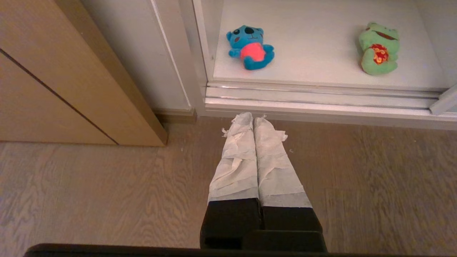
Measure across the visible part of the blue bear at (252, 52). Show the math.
True size ≈ 14.9 cm
Edges: (237, 28), (261, 67)
Size in pixels = √((261 - 237)² + (67 - 28)²) = 46 px
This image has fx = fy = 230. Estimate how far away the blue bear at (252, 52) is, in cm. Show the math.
Distance from the camera = focal length · true size / size in pixels = 230 · 14.9 / 46 = 74.5 cm
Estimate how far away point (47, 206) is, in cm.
67.9
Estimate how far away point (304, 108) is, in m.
0.719
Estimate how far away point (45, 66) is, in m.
0.402
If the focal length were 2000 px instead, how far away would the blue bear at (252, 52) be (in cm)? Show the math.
Distance from the camera = focal length · true size / size in pixels = 2000 · 14.9 / 46 = 647.8 cm
